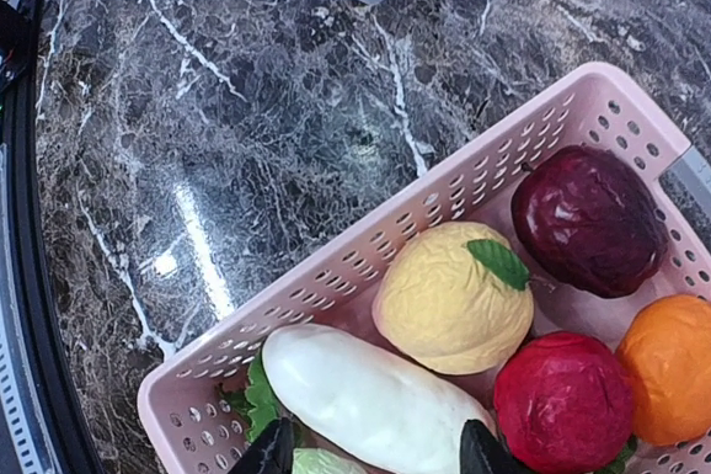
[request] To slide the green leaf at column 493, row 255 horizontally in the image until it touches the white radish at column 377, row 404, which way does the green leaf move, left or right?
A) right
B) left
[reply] B) left
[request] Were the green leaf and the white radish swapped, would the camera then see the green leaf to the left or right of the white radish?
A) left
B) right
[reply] A) left
